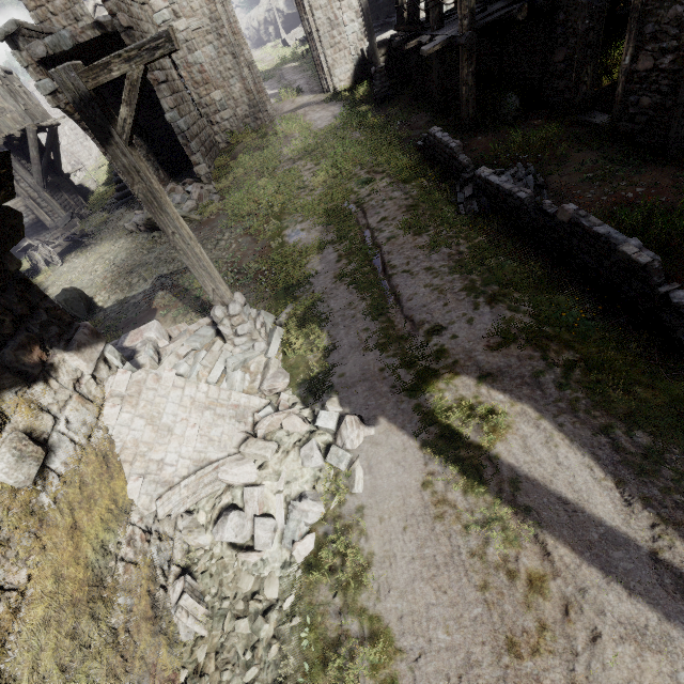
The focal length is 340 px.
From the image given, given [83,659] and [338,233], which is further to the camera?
[338,233]

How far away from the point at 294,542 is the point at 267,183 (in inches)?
496

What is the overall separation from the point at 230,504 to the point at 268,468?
0.69m

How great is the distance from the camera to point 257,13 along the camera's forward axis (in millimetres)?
46188

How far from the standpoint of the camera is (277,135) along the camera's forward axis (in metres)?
16.3

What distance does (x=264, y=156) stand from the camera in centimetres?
1491

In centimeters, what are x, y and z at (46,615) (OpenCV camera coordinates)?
(-244, 226, 283)

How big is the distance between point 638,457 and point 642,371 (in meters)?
1.31

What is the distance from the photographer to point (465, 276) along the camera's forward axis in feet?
20.6

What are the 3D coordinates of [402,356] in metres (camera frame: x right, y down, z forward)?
(0.97, 0.23, 5.50)

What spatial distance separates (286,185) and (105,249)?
912 centimetres

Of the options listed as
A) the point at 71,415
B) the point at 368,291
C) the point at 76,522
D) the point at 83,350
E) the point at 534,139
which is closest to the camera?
the point at 76,522

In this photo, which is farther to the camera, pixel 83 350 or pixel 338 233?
pixel 338 233

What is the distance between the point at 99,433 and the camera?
4121 mm

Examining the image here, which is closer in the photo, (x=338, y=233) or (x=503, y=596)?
(x=503, y=596)

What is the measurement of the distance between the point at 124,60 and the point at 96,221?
19069 mm

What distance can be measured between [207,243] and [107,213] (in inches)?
525

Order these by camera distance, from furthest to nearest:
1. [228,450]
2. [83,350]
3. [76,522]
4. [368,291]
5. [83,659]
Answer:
[368,291]
[228,450]
[83,350]
[76,522]
[83,659]

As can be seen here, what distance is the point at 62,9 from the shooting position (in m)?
14.9

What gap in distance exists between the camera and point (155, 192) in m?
4.92

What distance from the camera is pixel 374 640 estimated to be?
3.32 meters

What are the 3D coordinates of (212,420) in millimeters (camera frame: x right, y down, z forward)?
(-1936, 1171, 5098)

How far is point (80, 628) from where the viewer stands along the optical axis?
3023 mm
